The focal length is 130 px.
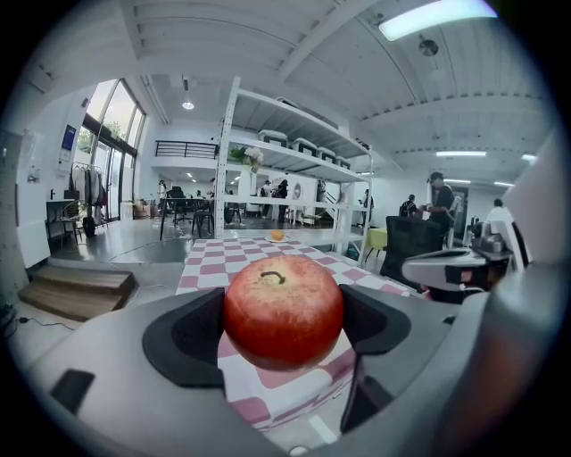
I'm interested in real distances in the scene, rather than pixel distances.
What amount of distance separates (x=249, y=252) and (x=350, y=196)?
2.286 meters

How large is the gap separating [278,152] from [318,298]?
1.118 m

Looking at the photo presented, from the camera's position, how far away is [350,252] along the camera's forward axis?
2.383 m

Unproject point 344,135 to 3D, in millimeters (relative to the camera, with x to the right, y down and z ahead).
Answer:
(715, -1090, 1359)

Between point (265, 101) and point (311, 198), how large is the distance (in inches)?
165.55

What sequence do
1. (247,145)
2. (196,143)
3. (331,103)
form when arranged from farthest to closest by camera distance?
(196,143) → (331,103) → (247,145)

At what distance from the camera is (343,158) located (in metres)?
1.649

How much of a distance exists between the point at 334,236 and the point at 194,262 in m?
1.619

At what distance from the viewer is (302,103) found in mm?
1714

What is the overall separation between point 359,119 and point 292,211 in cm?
381.3

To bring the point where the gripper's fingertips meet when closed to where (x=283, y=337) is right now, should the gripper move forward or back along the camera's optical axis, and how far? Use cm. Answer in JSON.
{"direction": "back", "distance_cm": 4.6}

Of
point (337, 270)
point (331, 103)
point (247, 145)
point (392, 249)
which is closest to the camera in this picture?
point (337, 270)

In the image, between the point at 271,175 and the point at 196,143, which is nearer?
the point at 196,143

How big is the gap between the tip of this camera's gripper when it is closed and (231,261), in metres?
0.446

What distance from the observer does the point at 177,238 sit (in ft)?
6.734

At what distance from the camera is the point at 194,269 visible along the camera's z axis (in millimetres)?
395

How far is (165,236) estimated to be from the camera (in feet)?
6.491

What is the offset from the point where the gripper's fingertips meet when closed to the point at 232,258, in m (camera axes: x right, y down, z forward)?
(-0.225, 0.080, 0.414)

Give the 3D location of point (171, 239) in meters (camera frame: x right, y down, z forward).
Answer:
(-1.996, 0.242, 1.954)

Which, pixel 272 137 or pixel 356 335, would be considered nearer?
pixel 356 335

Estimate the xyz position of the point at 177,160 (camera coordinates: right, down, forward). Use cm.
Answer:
(-449.2, -276.1, 443.0)

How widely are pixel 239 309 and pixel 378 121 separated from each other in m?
3.660

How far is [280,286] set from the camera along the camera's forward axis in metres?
0.082

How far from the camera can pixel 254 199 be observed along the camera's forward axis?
0.960 meters

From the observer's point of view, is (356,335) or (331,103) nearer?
(356,335)

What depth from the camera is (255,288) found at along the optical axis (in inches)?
3.17

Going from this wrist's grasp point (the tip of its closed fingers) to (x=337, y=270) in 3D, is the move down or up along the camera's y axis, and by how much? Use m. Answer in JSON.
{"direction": "down", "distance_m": 0.112}
